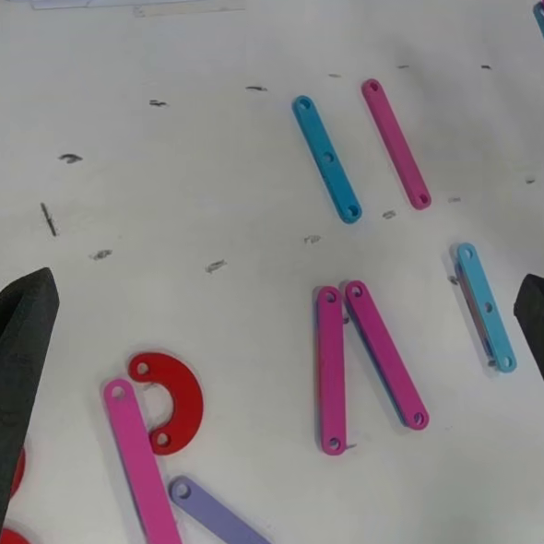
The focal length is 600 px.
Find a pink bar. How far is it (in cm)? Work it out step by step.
Position in the image: (330, 314)
Endpoints: (328, 287), (333, 454)
Size in pixels = √((333 - 328)² + (454 - 287)²) = 167 px
Actual size ≈ 13.0 cm
Depth = focal length · actual size / size in pixels = 600 · 13.0 / 167 = 46.7 cm
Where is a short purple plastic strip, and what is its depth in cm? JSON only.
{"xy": [195, 502], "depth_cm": 40.1}
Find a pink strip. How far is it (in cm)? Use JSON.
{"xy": [146, 483], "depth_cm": 38.7}
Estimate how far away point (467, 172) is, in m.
0.568
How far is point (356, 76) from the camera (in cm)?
54.8
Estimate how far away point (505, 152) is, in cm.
59.3
